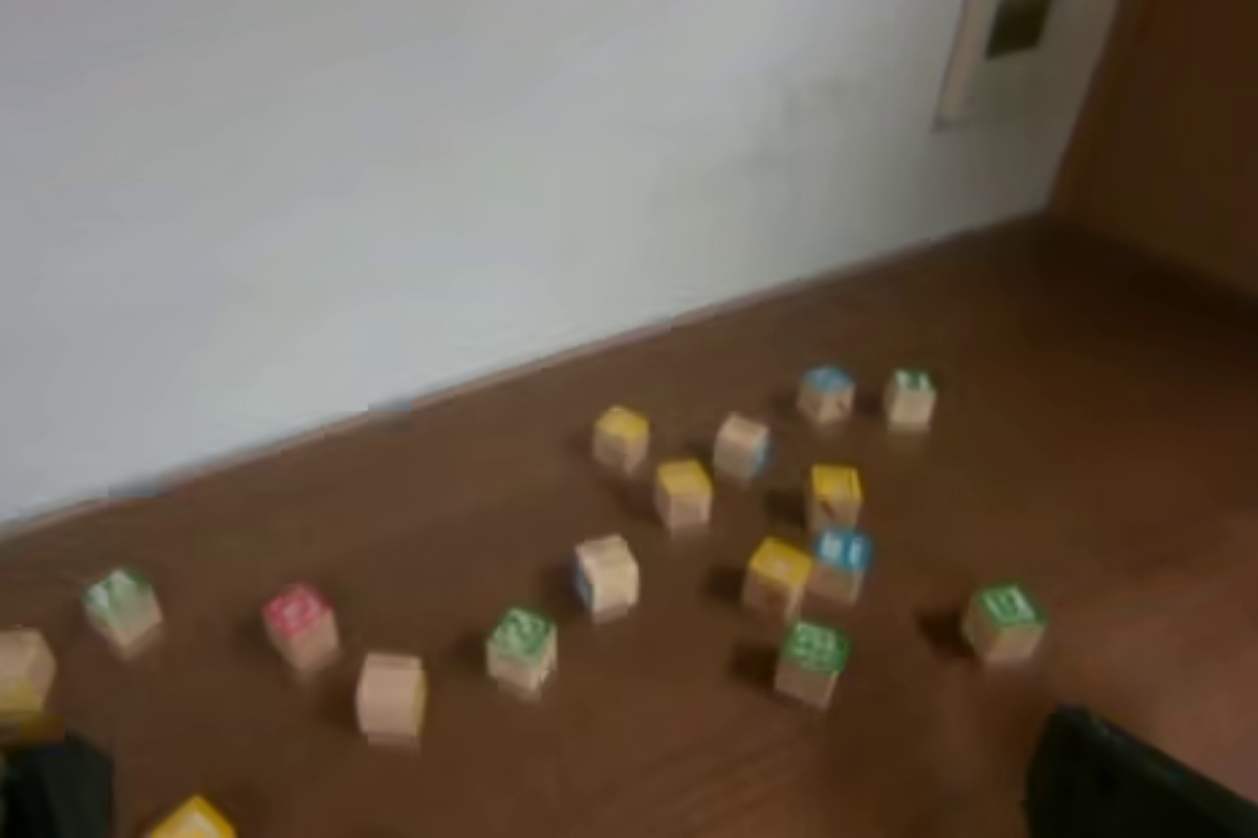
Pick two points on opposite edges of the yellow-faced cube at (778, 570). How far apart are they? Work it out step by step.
Actual size: about 4.2 cm
Opposite edges: (765, 611), (787, 547)
Size in pixels = sqrt((787 - 765)^2 + (611 - 547)^2) = 68 px
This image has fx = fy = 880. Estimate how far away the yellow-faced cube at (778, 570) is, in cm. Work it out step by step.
Distance from the camera = focal length * actual size / size in pixels = 880 * 4.2 / 68 = 54.4 cm
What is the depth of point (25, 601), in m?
0.554
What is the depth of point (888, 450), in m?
0.675
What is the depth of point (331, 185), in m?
0.590
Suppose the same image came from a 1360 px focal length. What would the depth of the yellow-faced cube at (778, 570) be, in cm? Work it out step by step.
Distance from the camera = focal length * actual size / size in pixels = 1360 * 4.2 / 68 = 84.0 cm
